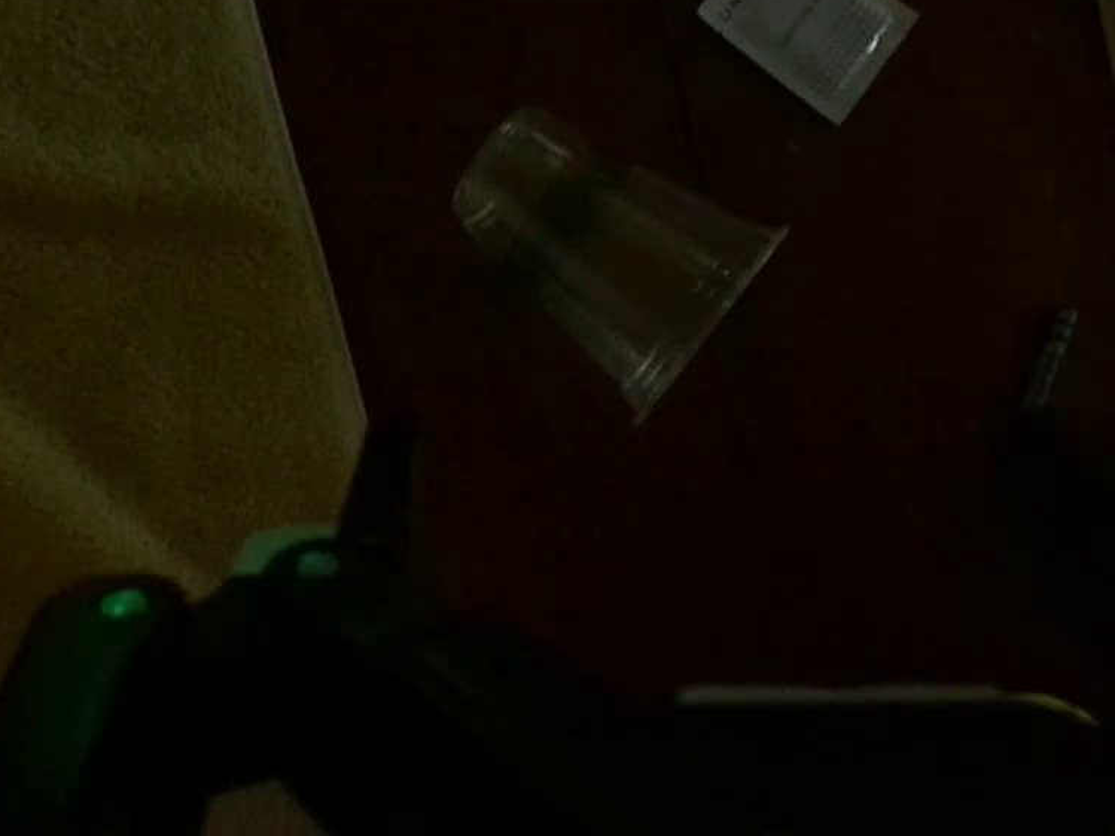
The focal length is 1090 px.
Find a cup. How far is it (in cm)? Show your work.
Position in the image: (636, 261)
Edge pixels: (482, 148), (713, 327)
Span in pixels = sqrt((713 - 482)^2 + (327 - 148)^2) = 292 px
Physical span ≈ 11.3 cm
Depth = focal length * physical span / span in pixels = 1090 * 11.3 / 292 = 42.2 cm
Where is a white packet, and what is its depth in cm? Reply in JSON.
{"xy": [801, 12], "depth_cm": 47.2}
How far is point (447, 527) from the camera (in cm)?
44.6
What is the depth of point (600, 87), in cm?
46.4
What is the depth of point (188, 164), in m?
0.436
